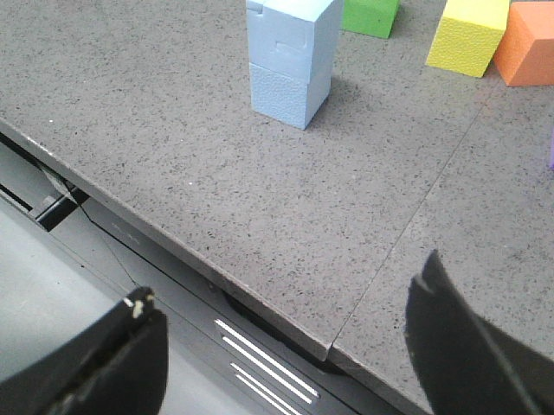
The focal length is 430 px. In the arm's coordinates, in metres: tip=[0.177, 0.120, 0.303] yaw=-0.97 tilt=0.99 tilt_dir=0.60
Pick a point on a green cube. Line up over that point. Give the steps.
Green cube: pixel (371, 15)
Going straight down, the gripper lands: below the image
Offset right in the image ≈ 0.106 m
Offset up in the image ≈ 0.404 m
Image right, in the arm's axes = (cos(yaw), sin(yaw)) = (cos(-0.97), sin(-0.97)) = (0.565, -0.825)
Image up, in the arm's axes = (-sin(yaw), cos(yaw)) = (0.825, 0.565)
Move = offset right × image right + offset up × image up = 0.106 × (0.565, -0.825) + 0.404 × (0.825, 0.565) = (0.393, 0.141) m
Target = tip + move = (0.177, 0.120) + (0.393, 0.141) = (0.570, 0.261) m
Length of the move = √(0.393² + 0.141²) = 0.418 m
Lined up to begin with (within 0.02 m)? 0.418 ≥ 0.02, so no
